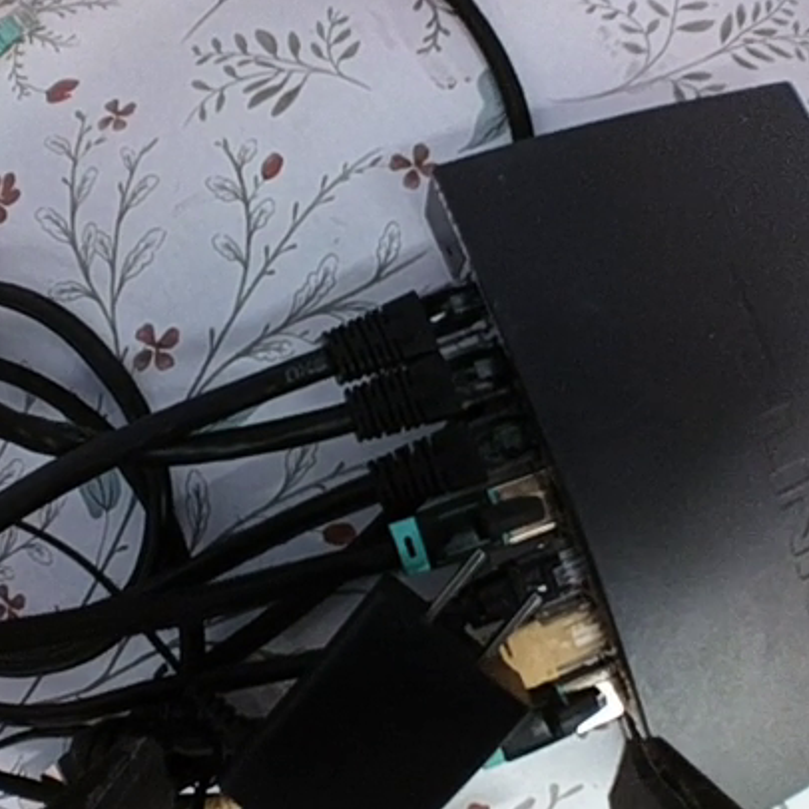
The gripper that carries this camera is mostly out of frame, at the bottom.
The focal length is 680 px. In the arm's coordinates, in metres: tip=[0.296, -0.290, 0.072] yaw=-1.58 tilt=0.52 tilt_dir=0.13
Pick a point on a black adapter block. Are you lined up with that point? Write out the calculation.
Black adapter block: pixel (379, 736)
Going straight down, the gripper lands at: (397, 746)
Offset right in the image ~ -0.003 m
Offset up in the image ~ 0.002 m
Image right, in the arm's axes = (cos(yaw), sin(yaw)) = (cos(-1.58), sin(-1.58)) = (-0.009, -1.000)
Image up, in the arm's axes = (-sin(yaw), cos(yaw)) = (1.000, -0.009)
Move = offset right * image right + offset up * image up = -0.003 * (-0.009, -1.000) + 0.002 * (1.000, -0.009) = (0.002, 0.003) m
New position = tip + move = (0.296, -0.290) + (0.002, 0.003) = (0.298, -0.287) m
Length of the move = sqrt(0.002**2 + 0.003**2) = 0.004 m
Lined up (within 0.02 m)? 0.004 < 0.02, so yes
